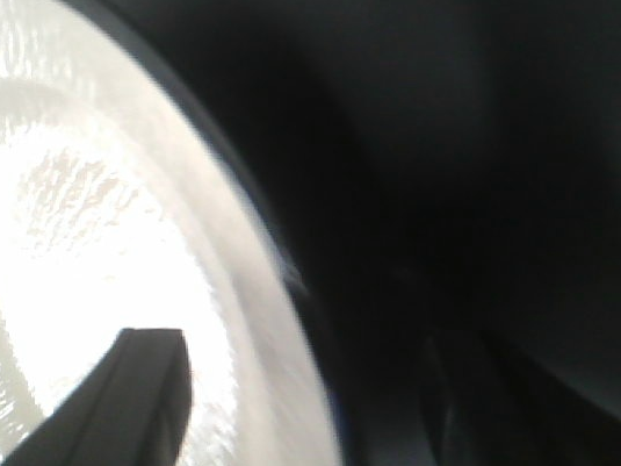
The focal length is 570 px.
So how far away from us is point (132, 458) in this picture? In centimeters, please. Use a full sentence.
The depth at point (132, 458) is 7.2 cm.

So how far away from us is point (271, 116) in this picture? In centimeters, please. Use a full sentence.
The depth at point (271, 116) is 14.4 cm.

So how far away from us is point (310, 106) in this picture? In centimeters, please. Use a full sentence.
The depth at point (310, 106) is 14.5 cm.

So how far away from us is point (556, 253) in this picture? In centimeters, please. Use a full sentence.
The depth at point (556, 253) is 12.2 cm.

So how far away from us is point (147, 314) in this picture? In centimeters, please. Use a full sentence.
The depth at point (147, 314) is 16.2 cm.

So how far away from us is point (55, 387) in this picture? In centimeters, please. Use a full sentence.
The depth at point (55, 387) is 21.4 cm.

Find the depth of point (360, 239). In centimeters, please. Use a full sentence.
The z-distance from the camera to point (360, 239) is 13.7 cm.

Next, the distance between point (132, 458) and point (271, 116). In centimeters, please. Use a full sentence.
In the real scene, point (132, 458) and point (271, 116) are separated by 9.2 cm, point to point.

